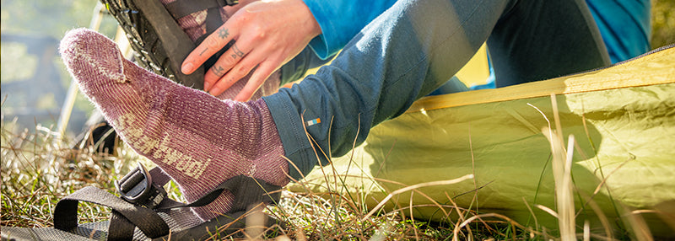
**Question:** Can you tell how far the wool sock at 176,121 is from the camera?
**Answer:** About 0.439 metres.

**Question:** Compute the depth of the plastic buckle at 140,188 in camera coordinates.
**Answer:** About 0.465 metres.

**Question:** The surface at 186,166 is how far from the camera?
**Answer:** About 0.446 metres.

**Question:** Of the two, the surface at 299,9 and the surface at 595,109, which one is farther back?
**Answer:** The surface at 299,9.

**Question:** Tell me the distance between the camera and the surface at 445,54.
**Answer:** About 0.522 metres.

